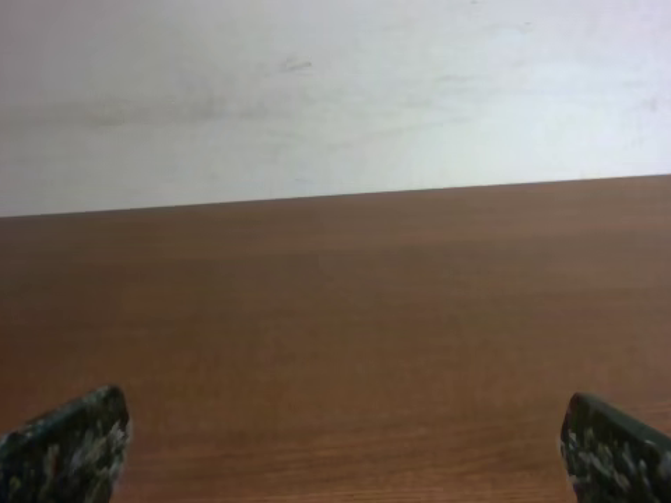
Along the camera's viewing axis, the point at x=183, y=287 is 18 inches out.
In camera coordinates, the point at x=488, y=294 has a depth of 16 inches.
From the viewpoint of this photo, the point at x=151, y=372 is 14 inches away.
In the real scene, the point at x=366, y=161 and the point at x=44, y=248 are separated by 16 inches, point to point.
